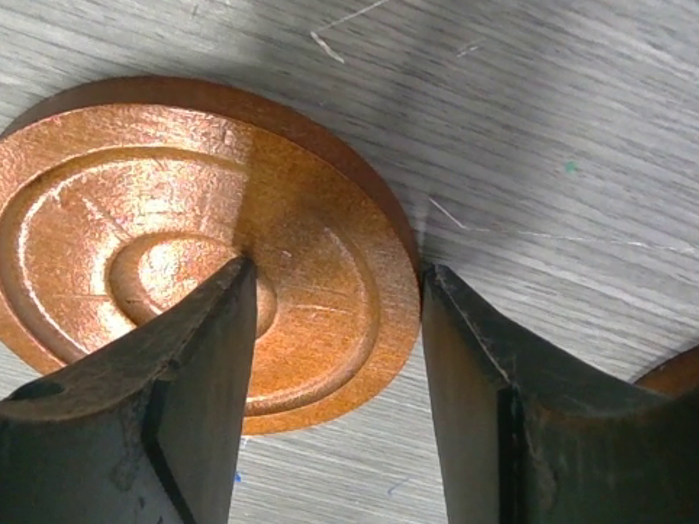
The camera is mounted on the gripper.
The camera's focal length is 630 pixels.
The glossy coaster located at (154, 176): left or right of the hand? Left.
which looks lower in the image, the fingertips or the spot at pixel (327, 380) The spot at pixel (327, 380).
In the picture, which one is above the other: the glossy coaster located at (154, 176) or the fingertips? The glossy coaster located at (154, 176).
